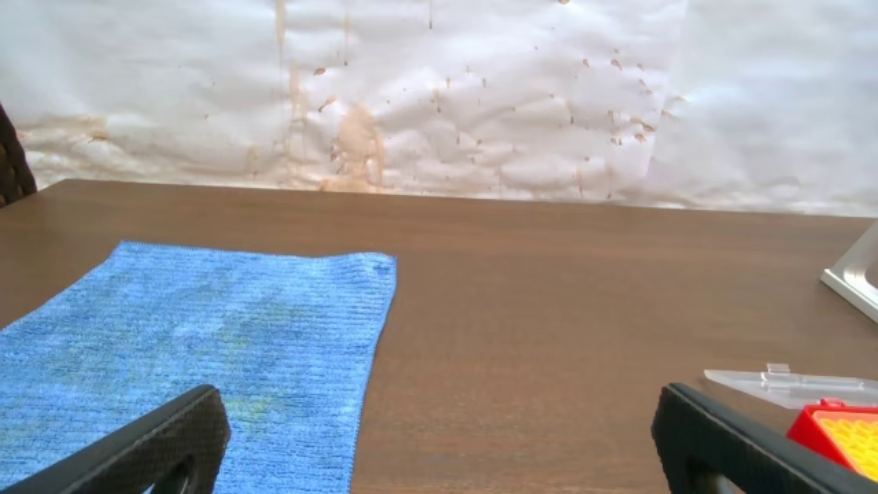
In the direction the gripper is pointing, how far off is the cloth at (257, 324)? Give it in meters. 0.226
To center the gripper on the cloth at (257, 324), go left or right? left
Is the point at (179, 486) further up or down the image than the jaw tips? down
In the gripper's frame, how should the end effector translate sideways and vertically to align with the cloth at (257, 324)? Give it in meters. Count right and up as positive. [-0.161, -0.151]
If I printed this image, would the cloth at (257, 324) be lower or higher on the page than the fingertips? higher
